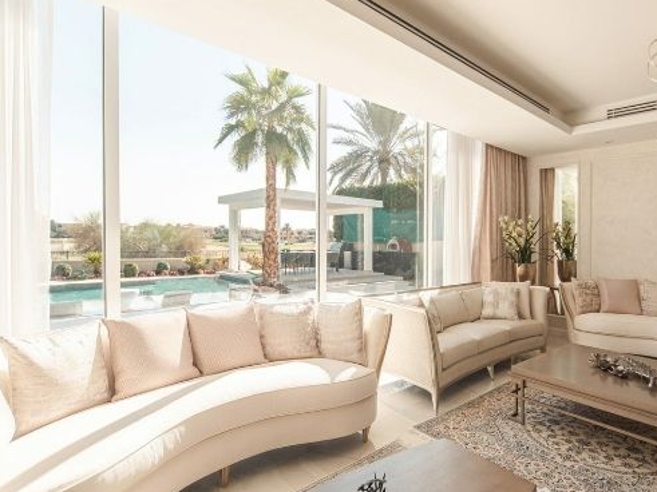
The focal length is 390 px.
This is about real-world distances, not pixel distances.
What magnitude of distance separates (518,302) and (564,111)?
8.29 ft

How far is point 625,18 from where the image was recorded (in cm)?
269

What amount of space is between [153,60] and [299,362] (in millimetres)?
2384

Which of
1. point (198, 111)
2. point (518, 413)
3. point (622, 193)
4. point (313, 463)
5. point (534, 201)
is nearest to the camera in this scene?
point (313, 463)

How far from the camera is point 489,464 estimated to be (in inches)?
55.8

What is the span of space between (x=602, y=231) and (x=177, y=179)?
5155 mm

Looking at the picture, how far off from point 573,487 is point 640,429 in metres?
0.98

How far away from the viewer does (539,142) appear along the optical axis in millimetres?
4893

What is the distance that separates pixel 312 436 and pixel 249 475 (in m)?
0.39

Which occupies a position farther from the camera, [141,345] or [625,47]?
[625,47]

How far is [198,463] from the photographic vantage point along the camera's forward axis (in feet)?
6.25

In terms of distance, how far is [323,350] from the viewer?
2.79m

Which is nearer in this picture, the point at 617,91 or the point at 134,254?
the point at 134,254

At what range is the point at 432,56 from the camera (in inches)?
111

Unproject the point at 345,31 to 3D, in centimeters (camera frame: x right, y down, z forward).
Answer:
(14, -132, 253)

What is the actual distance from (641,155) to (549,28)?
290 cm

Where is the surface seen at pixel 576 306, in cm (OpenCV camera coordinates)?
(293, 72, 424)

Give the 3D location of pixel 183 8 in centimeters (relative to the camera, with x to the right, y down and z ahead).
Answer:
(-77, -131, 240)

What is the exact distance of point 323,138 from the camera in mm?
3996

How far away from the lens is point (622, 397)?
2023 millimetres

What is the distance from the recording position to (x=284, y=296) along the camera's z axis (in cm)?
375

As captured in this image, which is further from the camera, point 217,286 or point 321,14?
point 217,286

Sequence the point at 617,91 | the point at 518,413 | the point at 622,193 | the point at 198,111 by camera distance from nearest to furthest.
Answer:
the point at 518,413 → the point at 198,111 → the point at 617,91 → the point at 622,193
